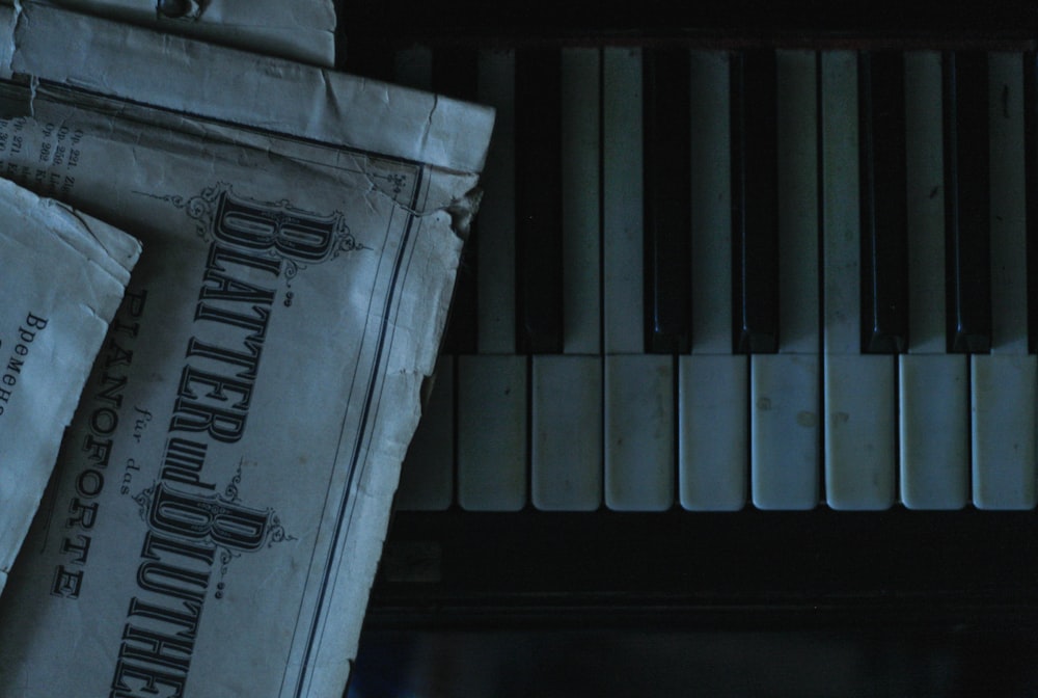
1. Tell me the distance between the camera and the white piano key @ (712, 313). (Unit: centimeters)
34.1 centimeters
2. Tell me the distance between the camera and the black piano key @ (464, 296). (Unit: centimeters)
34.2 centimeters
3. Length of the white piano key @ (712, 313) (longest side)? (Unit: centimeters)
14.4 centimeters
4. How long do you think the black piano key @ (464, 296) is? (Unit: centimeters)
9.6 centimeters
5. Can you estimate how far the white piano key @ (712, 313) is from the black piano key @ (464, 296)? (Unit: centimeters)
7.8 centimeters
